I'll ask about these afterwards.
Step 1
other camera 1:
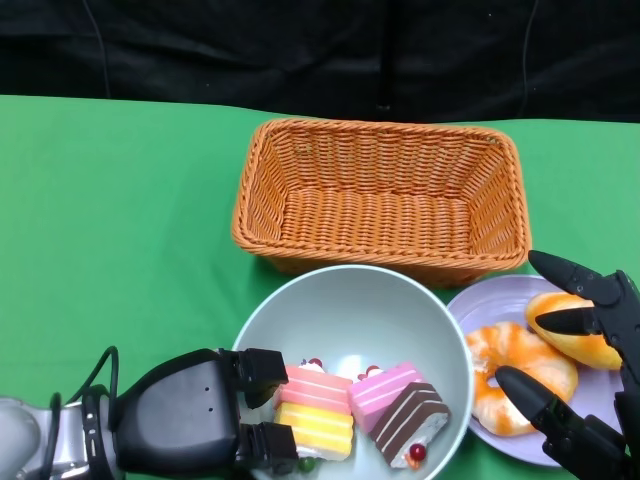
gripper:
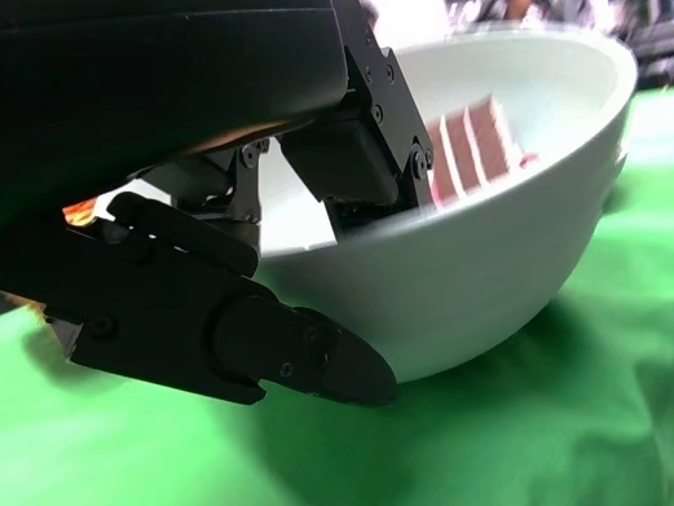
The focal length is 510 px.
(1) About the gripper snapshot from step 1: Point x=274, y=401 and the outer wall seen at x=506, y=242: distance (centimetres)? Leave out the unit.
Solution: 11.6
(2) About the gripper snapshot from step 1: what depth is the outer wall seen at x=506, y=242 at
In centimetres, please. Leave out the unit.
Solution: 15.1
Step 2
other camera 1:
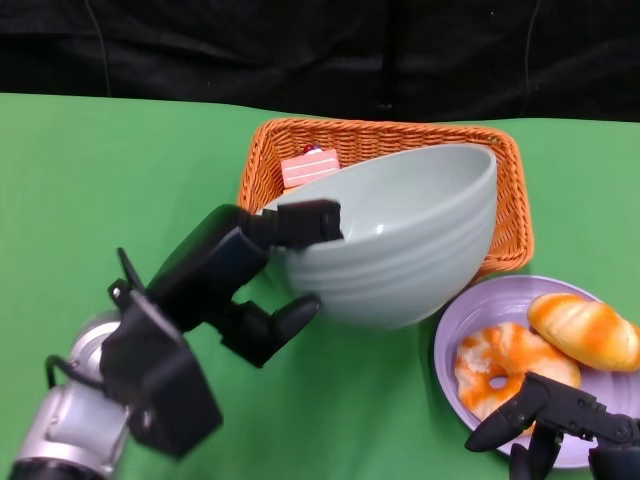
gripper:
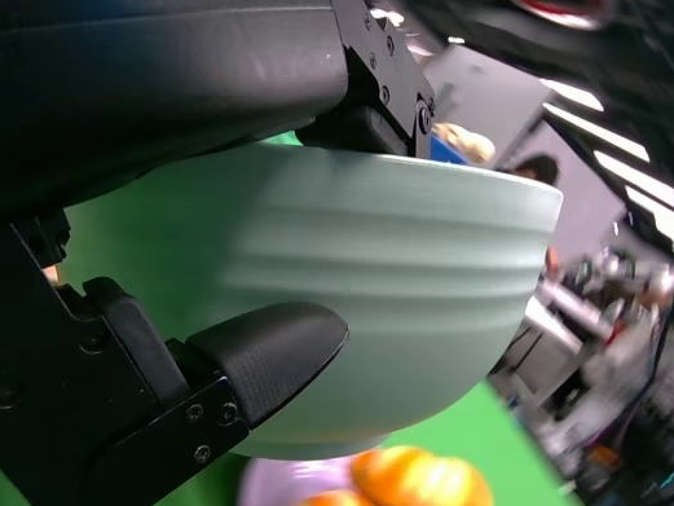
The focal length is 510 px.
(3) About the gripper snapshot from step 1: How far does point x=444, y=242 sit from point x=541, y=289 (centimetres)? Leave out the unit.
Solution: 4.7
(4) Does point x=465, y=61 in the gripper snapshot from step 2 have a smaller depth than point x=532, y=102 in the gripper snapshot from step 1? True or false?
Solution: false
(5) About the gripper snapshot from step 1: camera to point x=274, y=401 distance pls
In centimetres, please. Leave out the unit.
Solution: 21.1
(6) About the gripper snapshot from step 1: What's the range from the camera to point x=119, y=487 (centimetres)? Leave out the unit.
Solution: 18.9
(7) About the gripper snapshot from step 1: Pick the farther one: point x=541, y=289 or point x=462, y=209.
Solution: point x=541, y=289
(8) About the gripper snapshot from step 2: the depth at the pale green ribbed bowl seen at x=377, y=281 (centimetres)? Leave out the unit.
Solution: 10.7
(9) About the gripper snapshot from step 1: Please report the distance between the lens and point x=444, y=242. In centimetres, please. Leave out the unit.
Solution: 14.4
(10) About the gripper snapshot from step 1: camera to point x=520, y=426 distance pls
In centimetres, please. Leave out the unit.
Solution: 15.4
